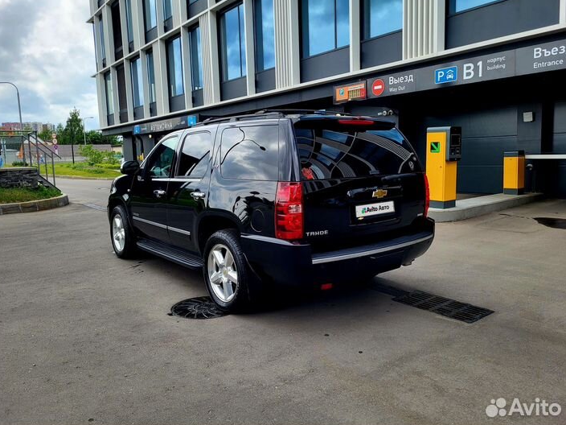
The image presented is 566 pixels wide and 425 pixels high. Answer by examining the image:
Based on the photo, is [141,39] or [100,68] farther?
[100,68]

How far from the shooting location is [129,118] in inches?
1288

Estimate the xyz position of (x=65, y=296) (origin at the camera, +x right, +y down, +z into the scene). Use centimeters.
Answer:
(-247, 95, 542)

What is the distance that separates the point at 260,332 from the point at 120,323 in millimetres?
1373

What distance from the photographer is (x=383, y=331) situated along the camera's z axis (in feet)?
13.7

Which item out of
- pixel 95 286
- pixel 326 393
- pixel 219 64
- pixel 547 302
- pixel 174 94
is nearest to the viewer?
pixel 326 393

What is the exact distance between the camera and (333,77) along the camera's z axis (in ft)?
51.2

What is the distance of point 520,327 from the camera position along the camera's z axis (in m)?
4.23

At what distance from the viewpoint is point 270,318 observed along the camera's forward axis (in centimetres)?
455

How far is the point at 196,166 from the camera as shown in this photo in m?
5.33

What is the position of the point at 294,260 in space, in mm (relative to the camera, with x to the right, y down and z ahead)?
(96, 395, 3941)

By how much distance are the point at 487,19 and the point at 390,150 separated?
370 inches

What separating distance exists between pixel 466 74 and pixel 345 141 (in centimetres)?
890

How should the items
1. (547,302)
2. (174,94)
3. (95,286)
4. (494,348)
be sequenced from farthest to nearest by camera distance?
(174,94), (95,286), (547,302), (494,348)

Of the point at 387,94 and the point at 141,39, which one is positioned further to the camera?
the point at 141,39

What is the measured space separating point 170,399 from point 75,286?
3308mm

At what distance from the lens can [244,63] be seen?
20894 mm

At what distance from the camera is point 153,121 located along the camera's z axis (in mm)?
28955

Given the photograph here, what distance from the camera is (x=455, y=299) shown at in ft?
16.5

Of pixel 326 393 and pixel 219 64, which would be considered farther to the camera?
pixel 219 64

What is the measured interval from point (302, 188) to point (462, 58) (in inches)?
394

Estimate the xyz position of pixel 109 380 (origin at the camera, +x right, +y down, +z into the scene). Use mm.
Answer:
(-1228, 1188, 3383)

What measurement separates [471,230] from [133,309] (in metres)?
6.35
